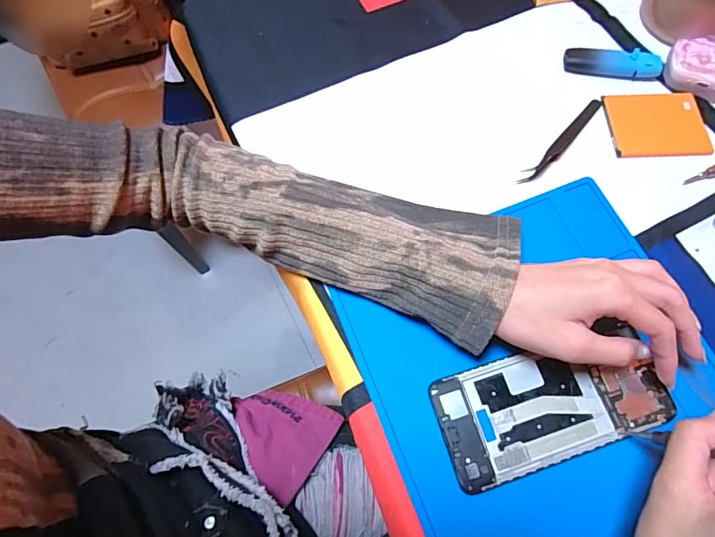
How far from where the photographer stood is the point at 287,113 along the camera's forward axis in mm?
415

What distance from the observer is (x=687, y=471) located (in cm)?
21.0

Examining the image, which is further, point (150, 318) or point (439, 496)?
point (150, 318)

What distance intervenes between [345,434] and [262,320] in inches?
26.89

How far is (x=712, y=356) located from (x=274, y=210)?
31.7 centimetres

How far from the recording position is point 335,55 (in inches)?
16.75

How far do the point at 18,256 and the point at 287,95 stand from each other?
1103 millimetres

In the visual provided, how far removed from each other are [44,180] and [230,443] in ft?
0.912

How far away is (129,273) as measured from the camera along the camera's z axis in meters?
1.209

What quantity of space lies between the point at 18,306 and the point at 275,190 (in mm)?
1146

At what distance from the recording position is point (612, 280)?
0.822 ft

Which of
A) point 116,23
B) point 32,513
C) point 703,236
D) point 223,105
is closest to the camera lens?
point 32,513

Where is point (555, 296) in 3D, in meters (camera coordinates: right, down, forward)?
(0.118, 0.017, 0.262)

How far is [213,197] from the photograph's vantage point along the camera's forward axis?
1.052ft

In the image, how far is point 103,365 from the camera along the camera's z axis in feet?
3.706

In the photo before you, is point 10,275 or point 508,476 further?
point 10,275

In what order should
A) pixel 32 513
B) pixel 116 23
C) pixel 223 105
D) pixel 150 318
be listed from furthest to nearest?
1. pixel 150 318
2. pixel 116 23
3. pixel 223 105
4. pixel 32 513

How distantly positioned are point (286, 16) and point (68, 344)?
3.366ft

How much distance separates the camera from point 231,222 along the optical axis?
1.065 feet

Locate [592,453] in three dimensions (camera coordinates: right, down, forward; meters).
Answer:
(0.149, 0.117, 0.276)

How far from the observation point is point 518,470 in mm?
276

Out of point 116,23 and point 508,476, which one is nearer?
point 508,476

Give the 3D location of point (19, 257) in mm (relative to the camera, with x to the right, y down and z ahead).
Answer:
(-821, -27, 1192)
